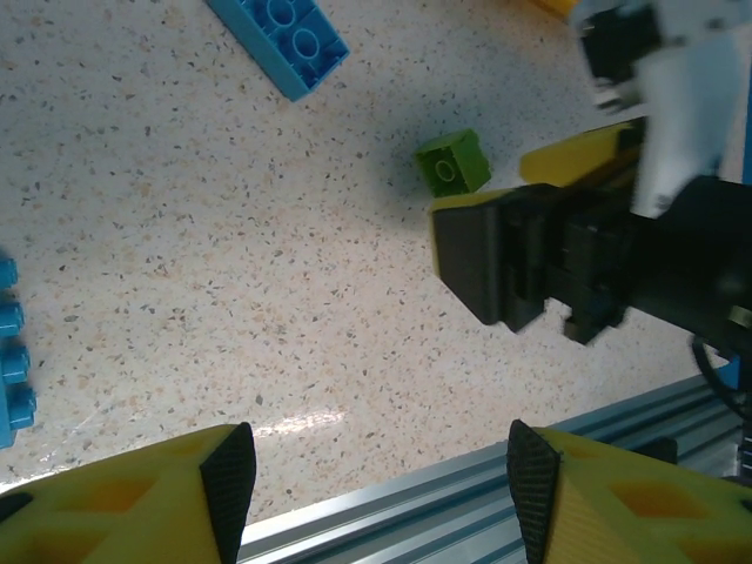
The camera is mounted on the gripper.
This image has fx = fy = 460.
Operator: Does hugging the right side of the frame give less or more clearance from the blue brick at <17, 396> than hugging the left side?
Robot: More
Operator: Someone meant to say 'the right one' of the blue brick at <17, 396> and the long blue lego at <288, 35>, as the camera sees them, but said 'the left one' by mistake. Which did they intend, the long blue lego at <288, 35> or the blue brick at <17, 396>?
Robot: The long blue lego
